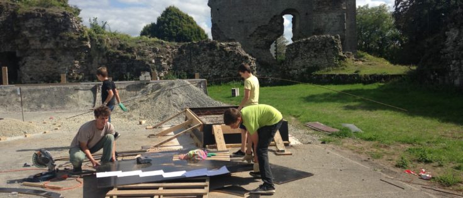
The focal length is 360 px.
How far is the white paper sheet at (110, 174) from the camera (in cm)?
518.8
